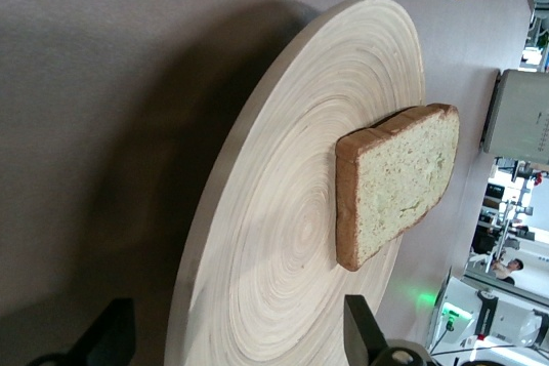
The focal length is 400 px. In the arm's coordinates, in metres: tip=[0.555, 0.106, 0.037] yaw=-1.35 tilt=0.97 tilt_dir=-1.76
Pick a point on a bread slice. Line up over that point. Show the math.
Bread slice: at (395, 164)
Going straight down, the gripper lands at: (209, 290)
Gap right in the picture ≈ 0.190 m
Gap up in the picture ≈ -0.008 m (measured parallel to the ground, though from here the point appears above the landing spot)
Picture right, in the arm's axes = (cos(yaw), sin(yaw)) = (cos(-1.35), sin(-1.35)) = (0.219, -0.976)
Picture up, in the arm's axes = (-sin(yaw), cos(yaw)) = (0.976, 0.219)
Move = gap right * picture right + gap up * picture up = 0.190 * (0.219, -0.976) + (-0.008) * (0.976, 0.219) = (0.034, -0.187) m
New position = tip + move = (0.555, 0.106) + (0.034, -0.187) = (0.589, -0.081) m
Length of the move = sqrt(0.034^2 + (-0.187)^2) = 0.190 m
Lined up before the move (within 0.02 m)? 0.190 >= 0.02, so no
